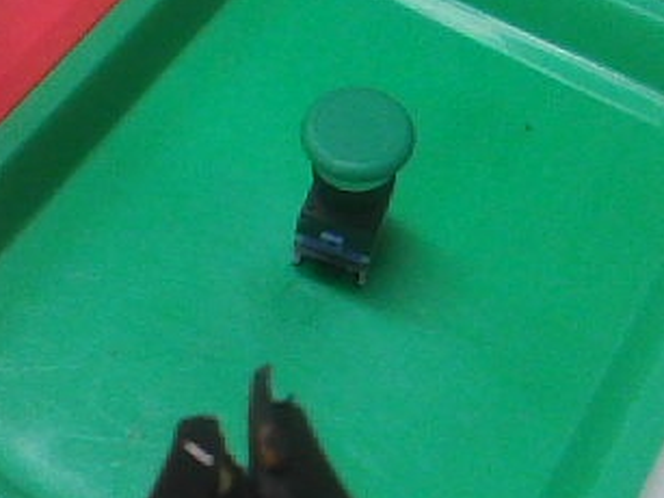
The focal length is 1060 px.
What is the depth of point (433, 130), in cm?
44.5
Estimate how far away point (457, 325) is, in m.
0.397
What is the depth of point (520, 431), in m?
0.375
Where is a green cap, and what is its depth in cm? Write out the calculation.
Position in the image: (357, 130)
Edge pixels: (320, 100), (393, 174)
Apparent size = sqrt((393 - 320)^2 + (174 - 100)^2) = 104 px
Actual size: about 3.6 cm
Depth = focal length * actual size / apparent size = 1060 * 3.6 / 104 = 36.7 cm
